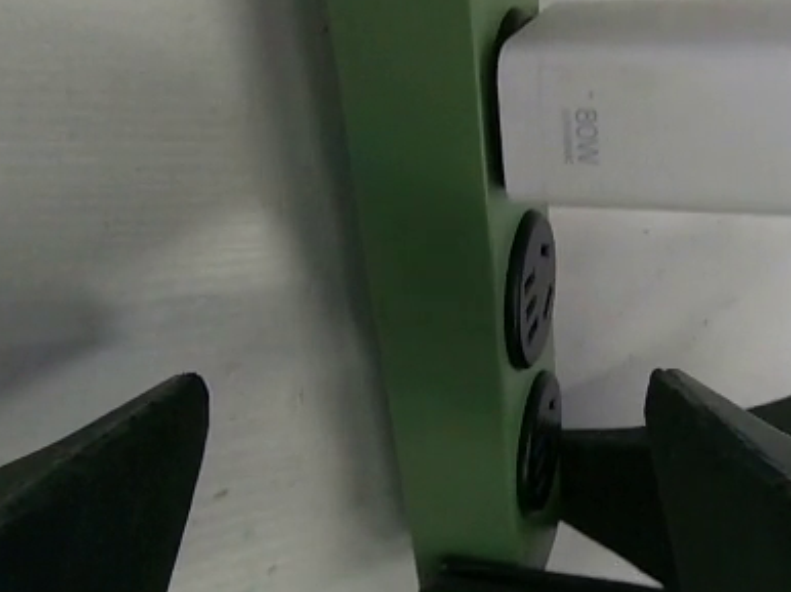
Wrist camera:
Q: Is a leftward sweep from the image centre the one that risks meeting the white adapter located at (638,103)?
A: No
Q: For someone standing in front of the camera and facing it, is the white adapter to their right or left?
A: Left
